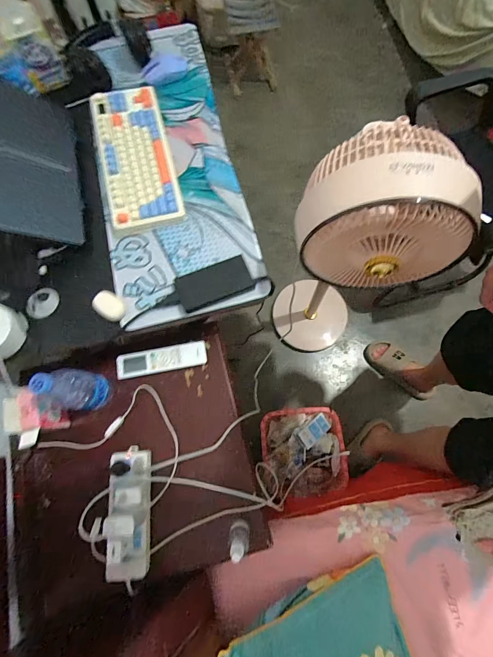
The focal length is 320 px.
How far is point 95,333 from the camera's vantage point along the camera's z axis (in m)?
0.668

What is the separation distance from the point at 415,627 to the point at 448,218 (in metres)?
0.783

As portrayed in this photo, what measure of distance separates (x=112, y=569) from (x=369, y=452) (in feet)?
2.822

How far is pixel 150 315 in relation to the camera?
610 millimetres

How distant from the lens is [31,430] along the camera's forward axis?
0.586 metres

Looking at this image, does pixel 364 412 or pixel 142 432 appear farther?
pixel 364 412

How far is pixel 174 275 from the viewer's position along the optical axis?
2.073 ft

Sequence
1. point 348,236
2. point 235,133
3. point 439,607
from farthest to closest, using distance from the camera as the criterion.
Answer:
point 235,133
point 439,607
point 348,236

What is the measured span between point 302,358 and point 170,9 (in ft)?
5.281

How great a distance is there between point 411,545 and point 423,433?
0.311m

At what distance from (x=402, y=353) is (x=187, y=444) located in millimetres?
908

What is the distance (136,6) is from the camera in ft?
4.523

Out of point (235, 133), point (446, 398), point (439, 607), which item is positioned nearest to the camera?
point (439, 607)

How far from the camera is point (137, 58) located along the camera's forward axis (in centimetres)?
74.1

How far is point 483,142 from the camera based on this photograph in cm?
116.3

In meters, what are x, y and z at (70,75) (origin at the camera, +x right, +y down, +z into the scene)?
(-0.390, -0.562, 0.712)

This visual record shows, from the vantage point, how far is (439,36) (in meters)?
1.281

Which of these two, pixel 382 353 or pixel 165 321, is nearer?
pixel 165 321

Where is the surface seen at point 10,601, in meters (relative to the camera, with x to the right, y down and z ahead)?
(-0.392, 0.454, 0.549)

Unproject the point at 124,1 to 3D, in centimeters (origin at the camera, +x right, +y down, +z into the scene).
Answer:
(-51.6, -139.3, 135.4)

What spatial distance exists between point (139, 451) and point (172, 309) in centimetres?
29.7

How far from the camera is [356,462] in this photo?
110.7 cm

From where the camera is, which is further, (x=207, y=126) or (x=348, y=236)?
(x=207, y=126)
